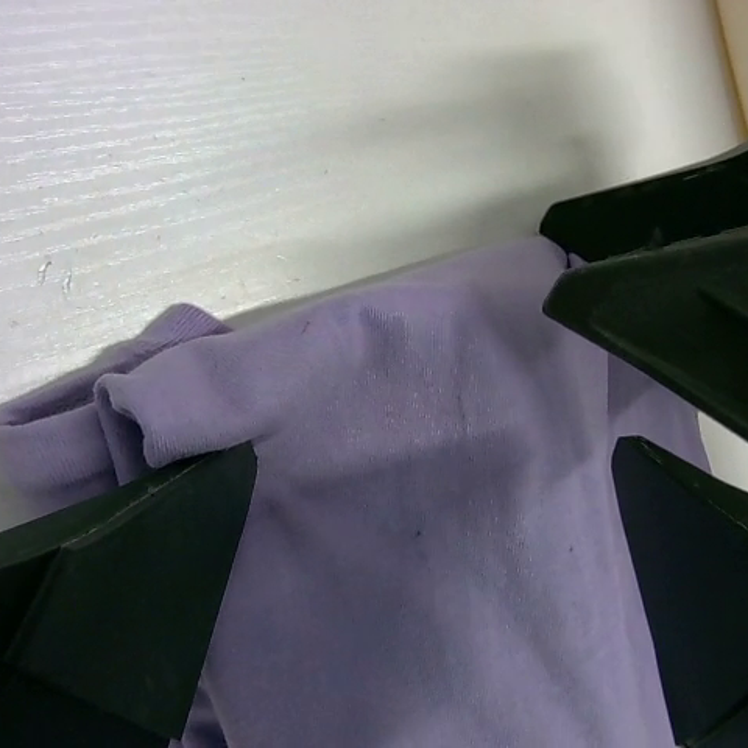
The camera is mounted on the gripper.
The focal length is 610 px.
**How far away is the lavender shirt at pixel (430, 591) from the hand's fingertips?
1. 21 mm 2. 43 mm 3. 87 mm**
2

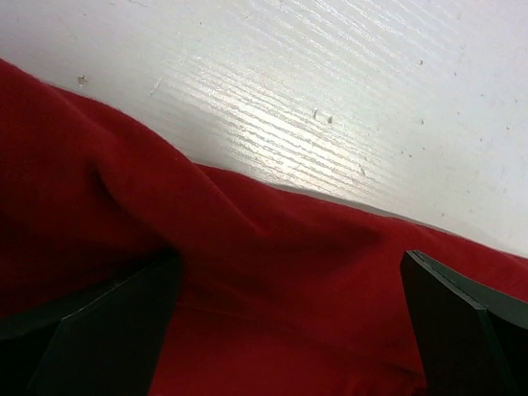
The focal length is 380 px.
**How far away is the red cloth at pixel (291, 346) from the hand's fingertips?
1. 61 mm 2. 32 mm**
1

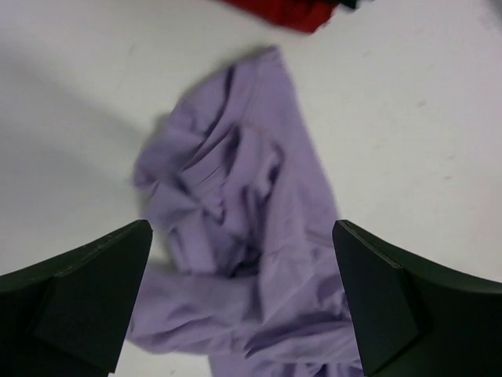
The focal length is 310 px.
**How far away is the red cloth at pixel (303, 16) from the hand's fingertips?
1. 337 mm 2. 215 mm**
2

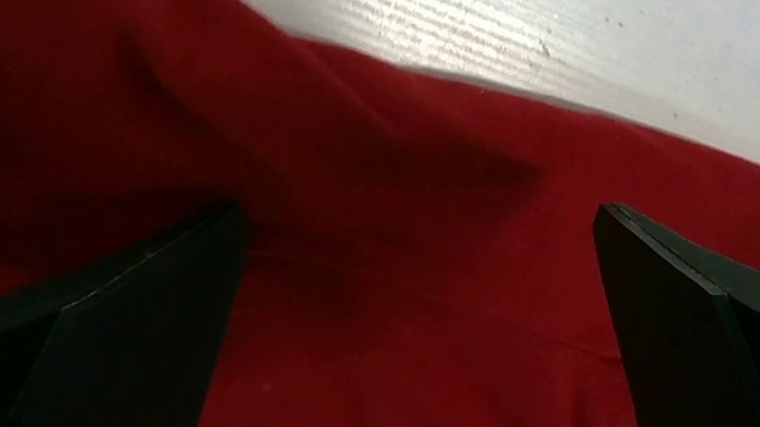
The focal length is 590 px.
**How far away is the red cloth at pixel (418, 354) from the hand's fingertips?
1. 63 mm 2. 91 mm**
1

